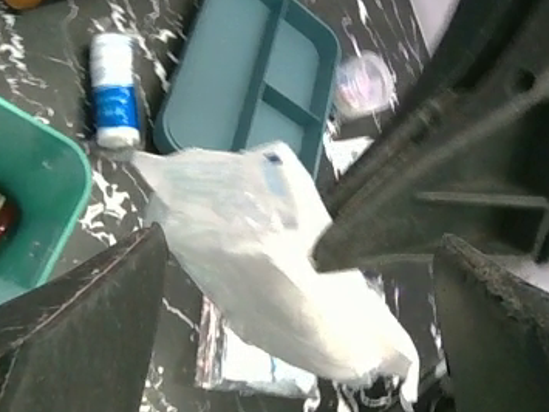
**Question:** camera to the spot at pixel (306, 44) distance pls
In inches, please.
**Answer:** 24.6 in

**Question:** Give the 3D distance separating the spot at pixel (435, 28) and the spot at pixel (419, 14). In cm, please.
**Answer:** 3.3 cm

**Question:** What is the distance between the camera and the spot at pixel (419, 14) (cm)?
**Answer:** 78.4 cm

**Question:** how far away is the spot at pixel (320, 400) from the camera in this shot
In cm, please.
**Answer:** 55.4 cm

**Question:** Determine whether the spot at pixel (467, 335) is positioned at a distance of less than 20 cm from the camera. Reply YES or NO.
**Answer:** YES

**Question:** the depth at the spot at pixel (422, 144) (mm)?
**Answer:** 182 mm

